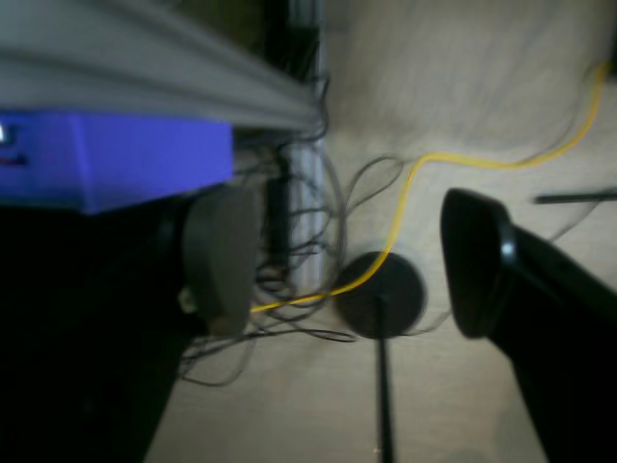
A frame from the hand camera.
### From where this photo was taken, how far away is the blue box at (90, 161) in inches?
The blue box at (90, 161) sits about 5.8 inches away.

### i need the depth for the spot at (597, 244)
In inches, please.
Roughly 28.8 inches.

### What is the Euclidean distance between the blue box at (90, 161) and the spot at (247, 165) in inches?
About 27.1 inches, straight-line.

